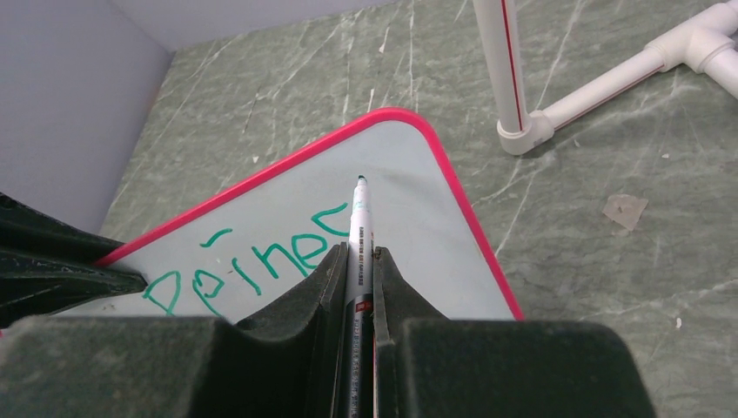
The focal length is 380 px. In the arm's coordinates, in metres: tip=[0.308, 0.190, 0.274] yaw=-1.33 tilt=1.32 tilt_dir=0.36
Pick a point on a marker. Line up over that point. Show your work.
Marker: at (357, 354)
Spot straight below the gripper: (361, 254)
Offset right in the image ≈ 0.017 m
Offset up in the image ≈ -0.038 m
Image right, in the arm's axes = (cos(yaw), sin(yaw)) = (cos(-1.33), sin(-1.33)) = (0.238, -0.971)
Image up, in the arm's axes = (-sin(yaw), cos(yaw)) = (0.971, 0.238)
Move = offset right * image right + offset up * image up = 0.017 * (0.238, -0.971) + (-0.038) * (0.971, 0.238) = (-0.033, -0.026) m
New position = tip + move = (0.308, 0.190) + (-0.033, -0.026) = (0.275, 0.164) m
Distance to move = sqrt((-0.033)^2 + (-0.026)^2) = 0.042 m
Lined up before the move (within 0.02 m)? 0.042 >= 0.02, so no
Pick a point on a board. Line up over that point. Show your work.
Board: at (237, 250)
Spot straight below the gripper: (361, 254)
Offset right in the image ≈ -0.108 m
Offset up in the image ≈ 0.027 m
Image right, in the arm's axes = (cos(yaw), sin(yaw)) = (cos(-1.33), sin(-1.33)) = (0.238, -0.971)
Image up, in the arm's axes = (-sin(yaw), cos(yaw)) = (0.971, 0.238)
Move = offset right * image right + offset up * image up = -0.108 * (0.238, -0.971) + 0.027 * (0.971, 0.238) = (0.001, 0.111) m
New position = tip + move = (0.308, 0.190) + (0.001, 0.111) = (0.309, 0.301) m
Distance to move = sqrt(0.001^2 + 0.111^2) = 0.111 m
Lined up before the move (within 0.02 m)? 0.111 >= 0.02, so no
